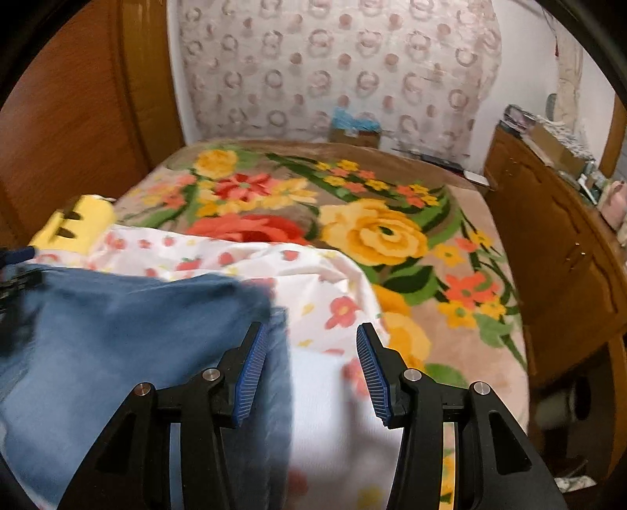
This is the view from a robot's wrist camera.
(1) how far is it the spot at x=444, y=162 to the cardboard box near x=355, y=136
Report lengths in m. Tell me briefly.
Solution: Approximately 0.7 m.
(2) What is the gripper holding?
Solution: The gripper is open and doesn't appear to be holding anything.
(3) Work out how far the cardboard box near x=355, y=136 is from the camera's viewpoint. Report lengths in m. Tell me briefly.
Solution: About 1.5 m.
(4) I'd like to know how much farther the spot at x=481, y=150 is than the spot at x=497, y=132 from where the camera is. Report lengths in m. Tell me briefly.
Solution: The spot at x=481, y=150 is 0.3 m farther back.
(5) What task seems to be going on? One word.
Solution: Folding
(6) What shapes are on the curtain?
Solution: The curtain has a pattern of rings and round dots.
